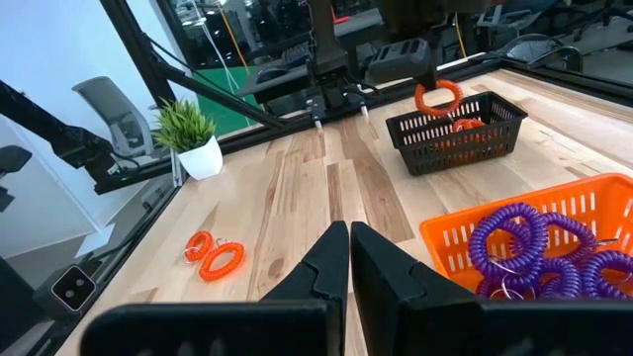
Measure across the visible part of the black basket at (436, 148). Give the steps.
Actual span ≈ 14.9 cm
Edge pixels: (399, 149), (526, 114)
Apparent span = √((526 − 399)² + (149 − 114)²) = 132 px
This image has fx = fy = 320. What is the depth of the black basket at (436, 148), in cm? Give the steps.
Depth = focal length × actual span / apparent span = 320 × 14.9 / 132 = 36.1 cm
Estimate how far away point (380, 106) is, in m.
0.730
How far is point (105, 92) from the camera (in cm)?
280.9
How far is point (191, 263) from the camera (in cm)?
41.6
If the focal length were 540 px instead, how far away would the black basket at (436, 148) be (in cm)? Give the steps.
Depth = focal length × actual span / apparent span = 540 × 14.9 / 132 = 61.0 cm
